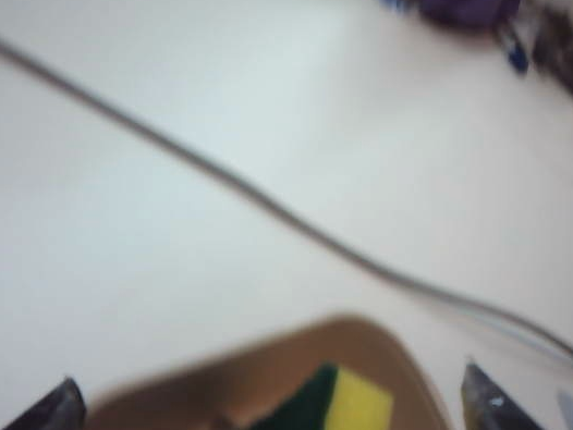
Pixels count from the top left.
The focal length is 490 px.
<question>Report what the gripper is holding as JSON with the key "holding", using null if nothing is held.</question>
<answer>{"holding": null}</answer>
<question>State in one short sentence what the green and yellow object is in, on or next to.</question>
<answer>The green and yellow object is in the brown container.</answer>
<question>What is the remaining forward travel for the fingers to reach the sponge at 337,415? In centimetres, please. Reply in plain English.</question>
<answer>About 5.0 cm along the axis.</answer>
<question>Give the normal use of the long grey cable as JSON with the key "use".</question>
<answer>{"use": "carrying power or data"}</answer>
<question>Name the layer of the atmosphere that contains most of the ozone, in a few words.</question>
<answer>The stratosphere</answer>
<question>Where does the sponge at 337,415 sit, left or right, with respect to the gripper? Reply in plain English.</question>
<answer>Pretty sure it's right.</answer>
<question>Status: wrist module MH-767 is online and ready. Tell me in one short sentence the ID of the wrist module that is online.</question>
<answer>The wrist module that is online is MH-767.</answer>
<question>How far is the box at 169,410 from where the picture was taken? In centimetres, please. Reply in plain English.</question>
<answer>Estimated at 22.1 cm.</answer>
